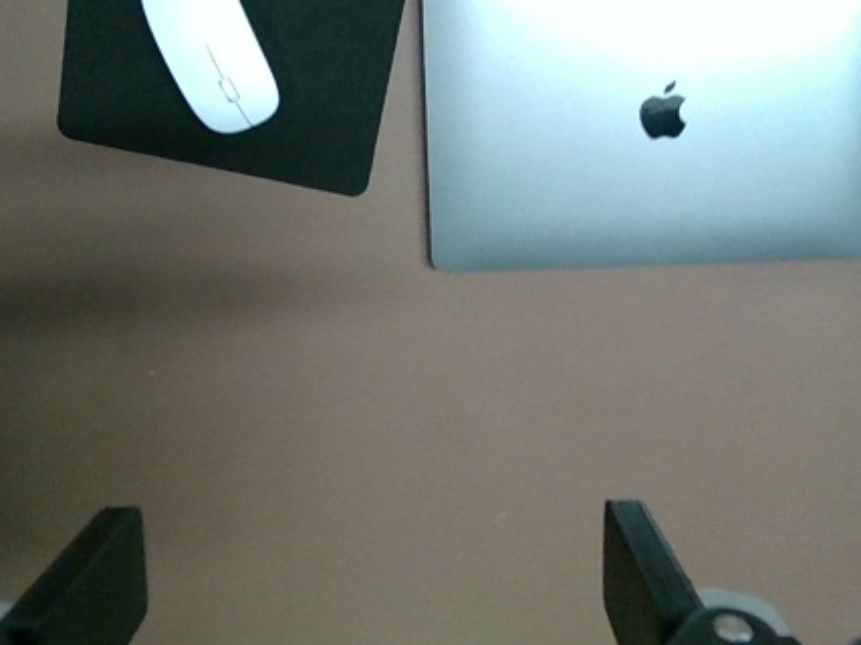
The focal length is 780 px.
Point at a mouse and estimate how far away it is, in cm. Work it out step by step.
Pixel: (208, 41)
Endpoints: (166, 62), (250, 24)
Size in the image = sqrt((250 - 166)**2 + (62 - 24)**2) = 92 px
Real size ~ 5.7 cm
Distance from the camera = focal length * real size / size in the image = 780 * 5.7 / 92 = 48.3 cm
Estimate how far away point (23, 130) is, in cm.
50.8
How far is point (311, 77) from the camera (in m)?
0.502
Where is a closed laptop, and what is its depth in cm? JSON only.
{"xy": [664, 99], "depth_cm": 50.4}
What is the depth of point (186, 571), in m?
0.601
